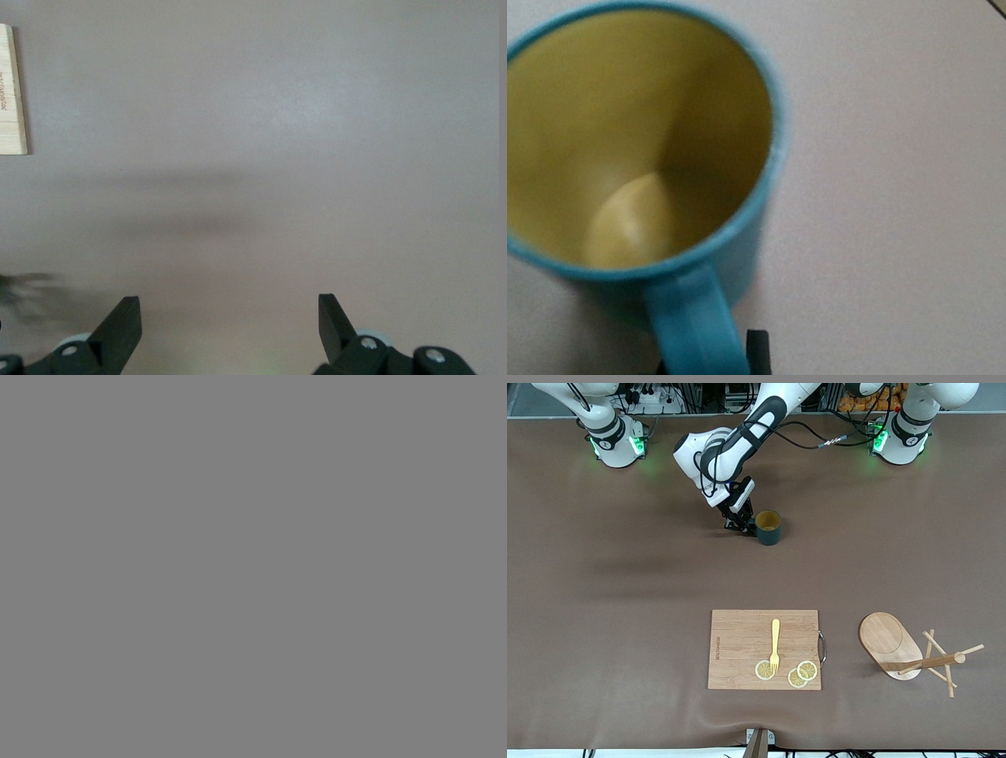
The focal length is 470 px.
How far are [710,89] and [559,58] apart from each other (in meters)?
0.048

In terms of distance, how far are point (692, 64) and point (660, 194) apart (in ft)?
0.218

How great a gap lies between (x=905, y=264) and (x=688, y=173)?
0.107 metres

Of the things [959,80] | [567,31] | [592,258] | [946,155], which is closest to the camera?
[567,31]

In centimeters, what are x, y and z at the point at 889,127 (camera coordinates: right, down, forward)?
(7.2, -3.2, 25.4)

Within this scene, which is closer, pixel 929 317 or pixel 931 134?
pixel 929 317

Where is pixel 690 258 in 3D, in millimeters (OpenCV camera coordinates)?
(-16, 17, 109)

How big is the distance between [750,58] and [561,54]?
5.5cm

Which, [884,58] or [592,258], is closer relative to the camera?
[592,258]

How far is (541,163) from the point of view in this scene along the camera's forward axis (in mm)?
146

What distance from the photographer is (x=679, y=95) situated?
0.536 feet

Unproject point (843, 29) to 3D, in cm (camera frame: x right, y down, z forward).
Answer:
(5.4, -9.8, 29.1)

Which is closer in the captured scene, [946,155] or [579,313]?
[579,313]

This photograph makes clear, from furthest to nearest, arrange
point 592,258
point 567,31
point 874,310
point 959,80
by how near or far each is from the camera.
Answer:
point 959,80, point 874,310, point 592,258, point 567,31

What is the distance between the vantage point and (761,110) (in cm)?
15.0

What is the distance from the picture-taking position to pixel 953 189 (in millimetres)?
238

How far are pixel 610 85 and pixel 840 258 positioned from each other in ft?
0.406

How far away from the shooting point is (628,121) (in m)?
0.167

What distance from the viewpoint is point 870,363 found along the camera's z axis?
0.190m

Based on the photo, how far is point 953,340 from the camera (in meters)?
0.199

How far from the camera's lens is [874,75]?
0.273m

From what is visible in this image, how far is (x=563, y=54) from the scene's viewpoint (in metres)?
0.135
